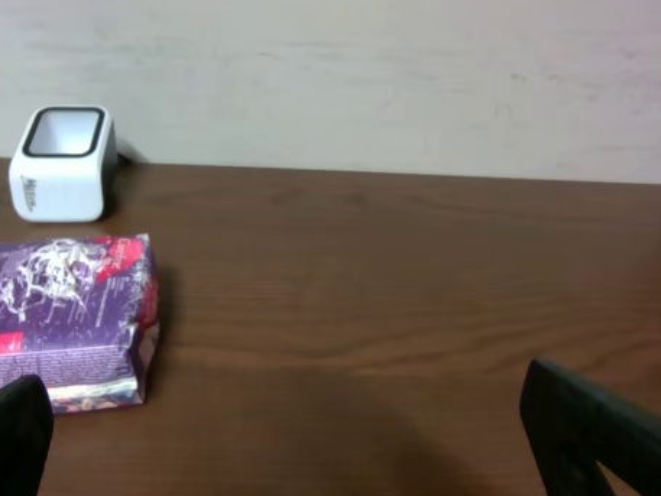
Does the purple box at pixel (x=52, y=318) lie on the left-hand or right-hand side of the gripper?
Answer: left
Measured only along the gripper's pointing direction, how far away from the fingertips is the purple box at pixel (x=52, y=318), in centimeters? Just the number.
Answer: 15.3
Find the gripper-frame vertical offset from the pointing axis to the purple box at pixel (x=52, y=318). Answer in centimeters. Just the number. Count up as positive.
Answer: -8.2
